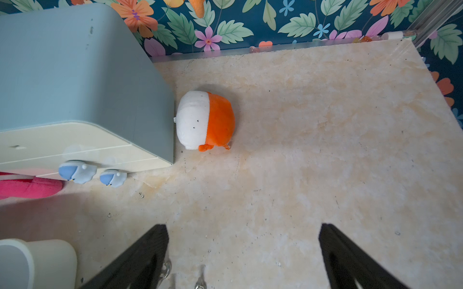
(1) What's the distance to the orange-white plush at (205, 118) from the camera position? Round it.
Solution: 0.24 m.
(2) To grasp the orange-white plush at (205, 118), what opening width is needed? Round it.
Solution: 0.09 m.
